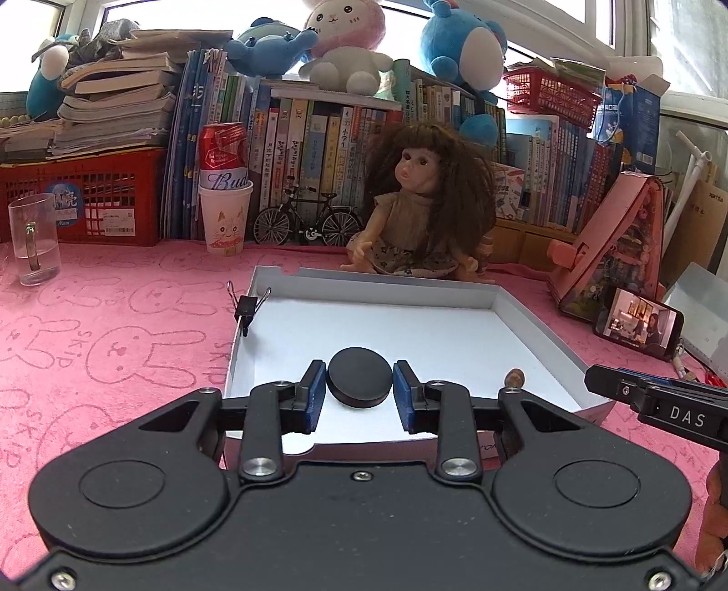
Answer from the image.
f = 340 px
Taking depth into account, the can near (224, 155) and the black round lid near (360, 377) are 13.7 inches apart.
The direct distance between the black binder clip near (247, 305) and the doll near (421, 214) works out to 11.1 inches.
The camera sees the white shallow box near (455, 296) at a depth of 15.8 inches.
From the viewpoint of this photo, the spot at pixel (297, 35) is 17.3 inches away.
The small brown nut near (514, 377) lies at roughly 10.5 inches from the camera.
A string stretched from the white shallow box near (455, 296) to the small brown nut near (514, 377) would measure 6.0 inches.
Between the doll near (421, 214) and the can near (224, 155), the lens is nearest to the can.
From the viewpoint of this photo, the black binder clip near (247, 305) is 10.4 inches away.
